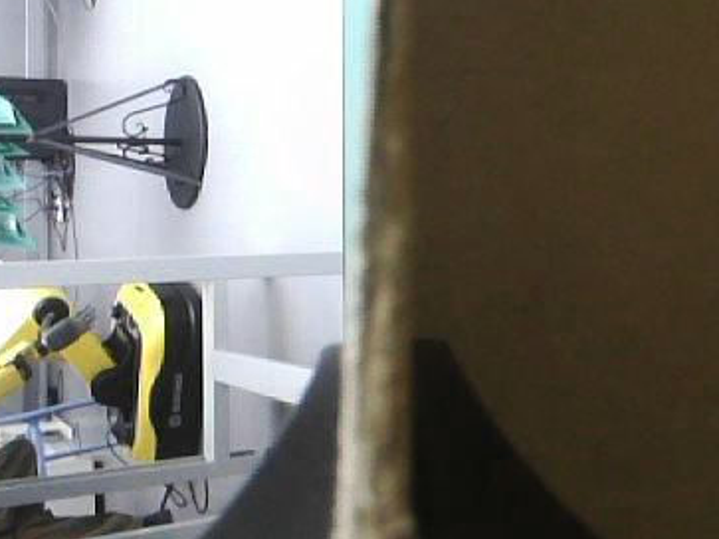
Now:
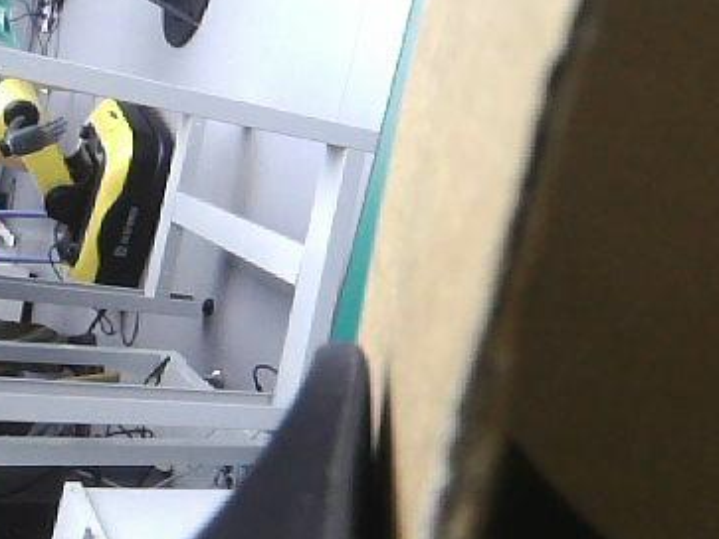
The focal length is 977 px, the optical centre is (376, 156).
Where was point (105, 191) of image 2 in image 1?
[147, 364]
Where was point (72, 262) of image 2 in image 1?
[130, 443]
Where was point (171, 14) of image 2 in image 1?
[173, 180]
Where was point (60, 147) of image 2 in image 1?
[94, 333]
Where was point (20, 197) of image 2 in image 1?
[69, 388]
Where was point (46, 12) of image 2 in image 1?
[58, 204]
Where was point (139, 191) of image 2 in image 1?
[179, 356]
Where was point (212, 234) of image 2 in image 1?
[257, 385]
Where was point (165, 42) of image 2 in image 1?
[174, 207]
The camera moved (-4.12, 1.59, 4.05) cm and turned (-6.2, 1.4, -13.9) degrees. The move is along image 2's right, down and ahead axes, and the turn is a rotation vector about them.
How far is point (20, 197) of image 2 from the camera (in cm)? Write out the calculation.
In image 1: (69, 388)
Lens distortion: small
Corrected for the turn = (69, 388) rotated by (6.2, -1.4, 13.9) degrees = (14, 199)
Disparity in x = 14 - 20 = -6 px, too small to triangulate
Depth: about 324.2 cm
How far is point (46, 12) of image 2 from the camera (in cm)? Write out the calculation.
In image 1: (58, 204)
Lens distortion: small
Corrected for the turn = (58, 204) rotated by (6.2, -1.4, 13.9) degrees = (41, 17)
Disparity in x = 41 - 46 = -5 px, too small to triangulate
Depth: about 365.6 cm
